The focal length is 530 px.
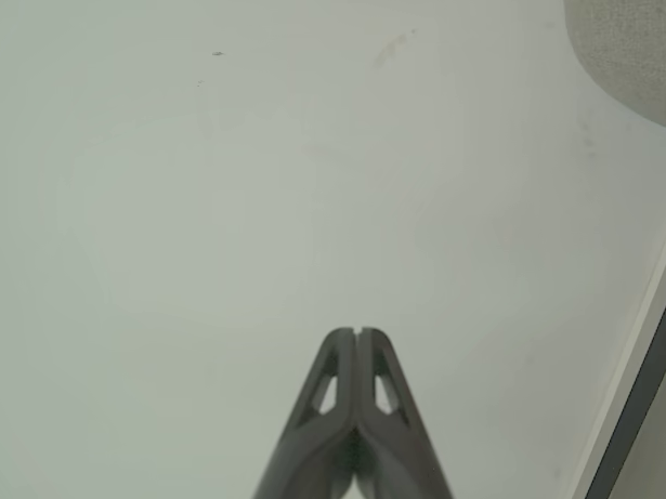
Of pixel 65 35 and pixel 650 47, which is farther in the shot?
pixel 65 35

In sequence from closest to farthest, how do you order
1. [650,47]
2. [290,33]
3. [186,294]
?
1. [650,47]
2. [290,33]
3. [186,294]

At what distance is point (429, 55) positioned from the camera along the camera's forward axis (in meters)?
0.53

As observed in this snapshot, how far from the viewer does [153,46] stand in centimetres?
52.3

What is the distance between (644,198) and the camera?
57.6cm

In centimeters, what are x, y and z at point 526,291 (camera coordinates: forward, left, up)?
(61.7, -22.8, -5.0)

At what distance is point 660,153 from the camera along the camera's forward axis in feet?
1.83

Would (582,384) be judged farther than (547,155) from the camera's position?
Yes

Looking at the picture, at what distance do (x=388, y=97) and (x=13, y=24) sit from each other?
1.151 ft

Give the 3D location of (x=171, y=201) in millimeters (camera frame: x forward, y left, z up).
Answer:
(577, 172, 49)

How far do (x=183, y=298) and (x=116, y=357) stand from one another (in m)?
0.12

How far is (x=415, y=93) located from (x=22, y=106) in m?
0.38

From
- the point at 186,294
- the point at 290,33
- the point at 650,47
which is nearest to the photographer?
the point at 650,47

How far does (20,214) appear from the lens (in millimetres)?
582

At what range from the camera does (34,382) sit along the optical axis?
0.66 metres

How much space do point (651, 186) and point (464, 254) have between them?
21.7 cm

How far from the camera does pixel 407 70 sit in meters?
0.53

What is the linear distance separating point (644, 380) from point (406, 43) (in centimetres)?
51.5

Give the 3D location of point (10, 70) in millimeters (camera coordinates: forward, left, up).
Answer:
(530, 305, 167)

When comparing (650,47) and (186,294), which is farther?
(186,294)

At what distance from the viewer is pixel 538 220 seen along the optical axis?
585 millimetres

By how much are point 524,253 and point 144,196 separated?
421 mm

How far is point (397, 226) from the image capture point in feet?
1.93
